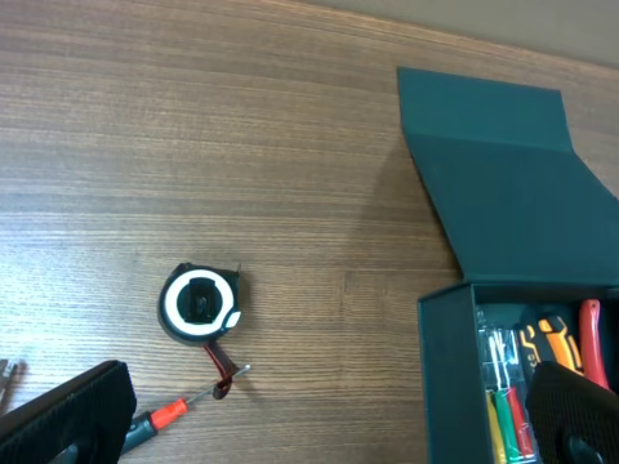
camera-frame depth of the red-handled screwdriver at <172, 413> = 11in.
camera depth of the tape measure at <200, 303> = 11in.
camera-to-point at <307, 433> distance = 12in.
